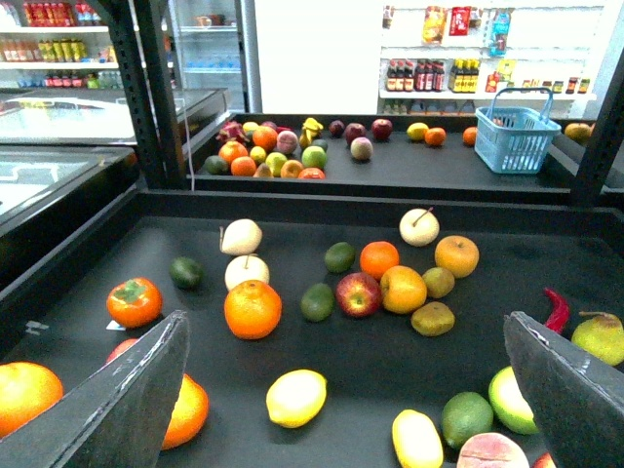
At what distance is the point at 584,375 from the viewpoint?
0.074 meters

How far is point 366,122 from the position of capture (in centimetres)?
172.8

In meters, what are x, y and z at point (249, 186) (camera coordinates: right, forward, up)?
(-0.176, 1.083, 0.146)

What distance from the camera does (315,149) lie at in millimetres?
1323

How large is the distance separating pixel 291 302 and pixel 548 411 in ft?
2.156

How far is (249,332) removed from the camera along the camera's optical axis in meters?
0.625

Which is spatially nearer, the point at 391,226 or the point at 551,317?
the point at 551,317

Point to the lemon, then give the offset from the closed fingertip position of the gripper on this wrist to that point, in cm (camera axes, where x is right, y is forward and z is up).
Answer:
(294,396), offset (-3.0, 39.7, -18.0)

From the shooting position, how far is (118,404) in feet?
0.229

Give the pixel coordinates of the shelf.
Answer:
[341, 200]

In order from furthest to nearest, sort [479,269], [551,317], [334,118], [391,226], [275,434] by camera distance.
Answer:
[334,118]
[391,226]
[479,269]
[551,317]
[275,434]

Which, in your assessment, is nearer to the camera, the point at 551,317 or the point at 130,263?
the point at 551,317

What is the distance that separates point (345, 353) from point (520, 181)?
0.949 meters

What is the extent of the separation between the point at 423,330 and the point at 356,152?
88.7 cm

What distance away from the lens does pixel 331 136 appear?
1655 mm

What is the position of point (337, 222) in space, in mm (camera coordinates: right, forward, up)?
(64, 981, 41)

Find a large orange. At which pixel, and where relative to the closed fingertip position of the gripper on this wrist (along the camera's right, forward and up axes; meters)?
(252,308), offset (-0.104, 0.517, -0.088)

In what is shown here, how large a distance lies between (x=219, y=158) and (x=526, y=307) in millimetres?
987

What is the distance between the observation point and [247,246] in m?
0.842

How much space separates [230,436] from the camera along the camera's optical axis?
50.8cm
